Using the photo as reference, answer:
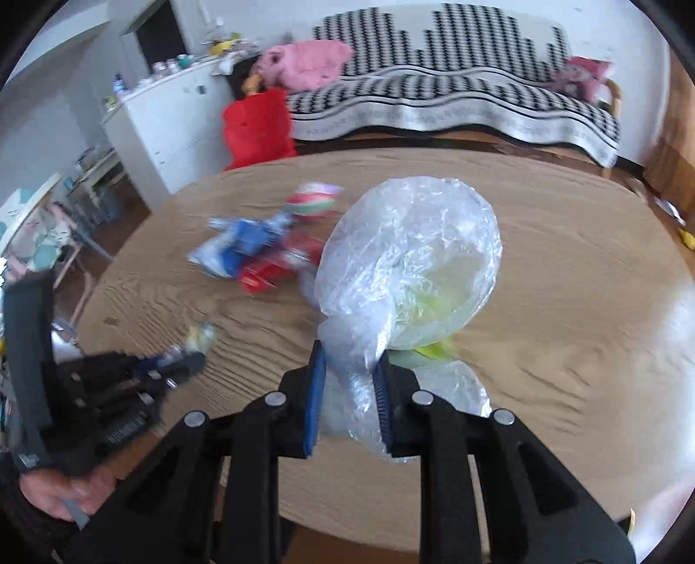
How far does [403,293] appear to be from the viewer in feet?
0.41

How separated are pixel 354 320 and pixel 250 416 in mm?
63

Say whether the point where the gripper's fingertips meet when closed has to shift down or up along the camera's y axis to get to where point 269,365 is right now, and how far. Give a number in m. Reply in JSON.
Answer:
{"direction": "down", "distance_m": 0.038}

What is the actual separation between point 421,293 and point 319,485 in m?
0.16

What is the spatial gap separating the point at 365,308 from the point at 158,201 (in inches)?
62.35

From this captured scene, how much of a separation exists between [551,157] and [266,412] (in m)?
1.13

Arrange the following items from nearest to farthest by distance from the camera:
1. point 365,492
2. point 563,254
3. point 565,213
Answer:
1. point 365,492
2. point 563,254
3. point 565,213

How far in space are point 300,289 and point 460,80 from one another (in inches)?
40.50

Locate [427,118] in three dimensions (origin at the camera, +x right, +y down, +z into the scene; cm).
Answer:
(28.0, -59.5, 79.2)

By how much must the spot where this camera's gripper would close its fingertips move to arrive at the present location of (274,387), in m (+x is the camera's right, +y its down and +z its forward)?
(-0.066, 0.053, 0.084)

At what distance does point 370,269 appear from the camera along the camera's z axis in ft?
0.40

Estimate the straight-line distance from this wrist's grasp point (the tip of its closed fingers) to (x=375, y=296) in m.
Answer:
0.03

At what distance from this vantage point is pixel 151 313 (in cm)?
31.2

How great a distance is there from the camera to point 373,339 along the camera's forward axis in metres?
0.11

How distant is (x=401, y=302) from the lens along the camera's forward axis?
12.4cm

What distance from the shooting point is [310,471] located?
0.16 m

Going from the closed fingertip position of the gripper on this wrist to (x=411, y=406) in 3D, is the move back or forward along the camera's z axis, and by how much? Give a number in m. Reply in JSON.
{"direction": "back", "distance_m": 0.054}

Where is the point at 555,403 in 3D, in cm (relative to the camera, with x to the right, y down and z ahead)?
(16.5, 9.5, 14.8)

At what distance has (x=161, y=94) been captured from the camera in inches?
33.72

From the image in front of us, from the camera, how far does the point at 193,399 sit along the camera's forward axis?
21.7cm

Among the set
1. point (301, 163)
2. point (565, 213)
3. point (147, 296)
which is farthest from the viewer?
point (301, 163)

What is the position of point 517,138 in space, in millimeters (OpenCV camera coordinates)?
(601, -521, 700)

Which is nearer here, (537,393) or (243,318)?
(537,393)

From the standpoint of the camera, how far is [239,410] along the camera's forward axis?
20.4 cm

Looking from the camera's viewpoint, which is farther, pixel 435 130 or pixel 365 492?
pixel 435 130

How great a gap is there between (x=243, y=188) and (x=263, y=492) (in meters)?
0.53

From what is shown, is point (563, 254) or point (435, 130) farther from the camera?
point (435, 130)
